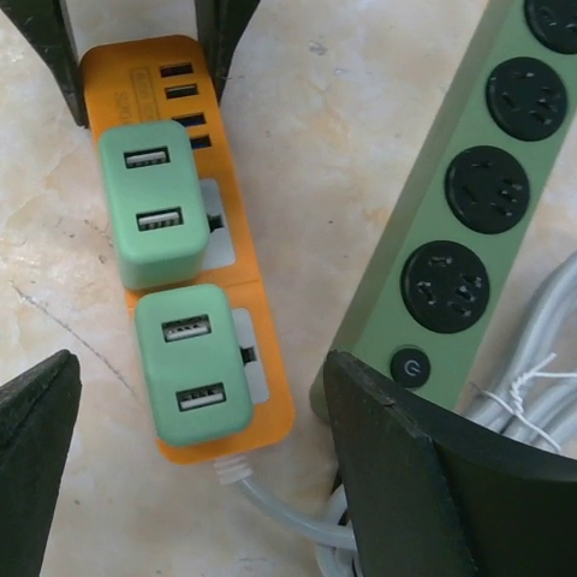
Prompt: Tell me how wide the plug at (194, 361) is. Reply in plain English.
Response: I'd put it at 1.1 inches.

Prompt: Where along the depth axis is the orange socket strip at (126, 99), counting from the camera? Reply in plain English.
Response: 7.6 inches or so.

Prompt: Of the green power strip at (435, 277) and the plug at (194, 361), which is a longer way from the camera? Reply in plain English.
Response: The green power strip is deeper.

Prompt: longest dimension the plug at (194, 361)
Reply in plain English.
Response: It's 1.7 inches long.

